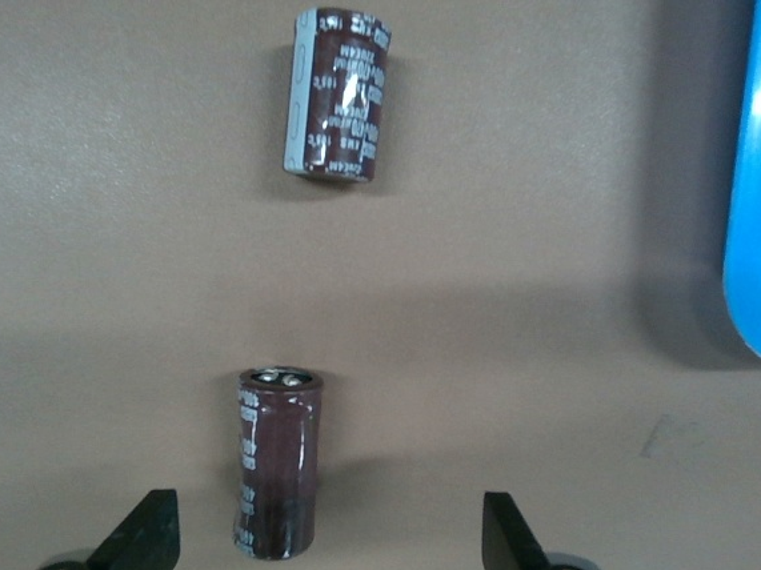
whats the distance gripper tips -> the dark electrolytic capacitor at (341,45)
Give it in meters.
0.144

